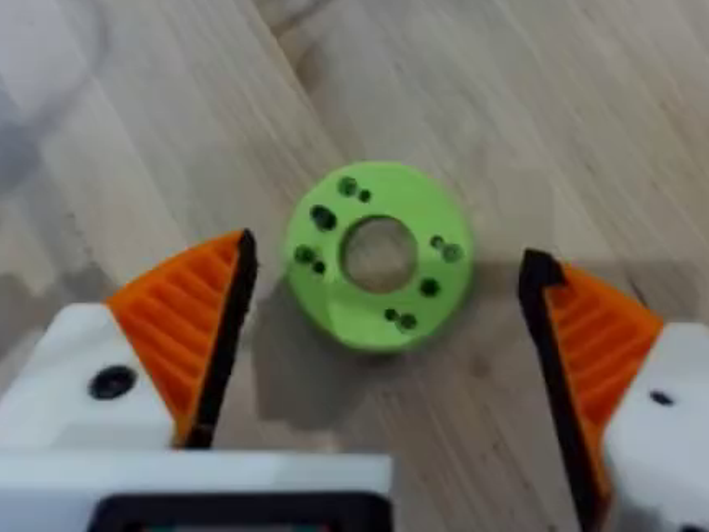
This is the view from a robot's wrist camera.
The green disc has a width of 8.6 cm.
